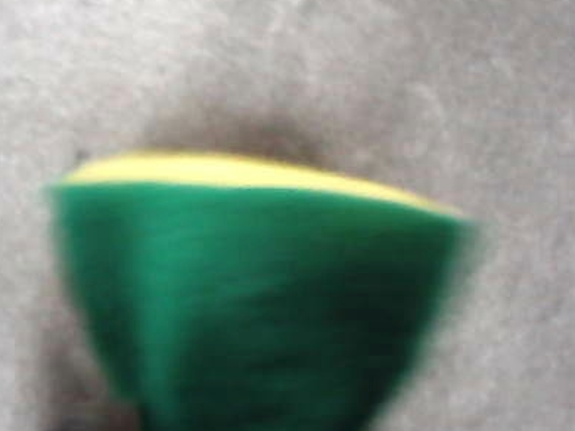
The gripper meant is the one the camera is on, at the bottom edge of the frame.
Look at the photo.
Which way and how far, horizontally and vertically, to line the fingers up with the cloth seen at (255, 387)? right: 0.7 cm / up: 1.6 cm
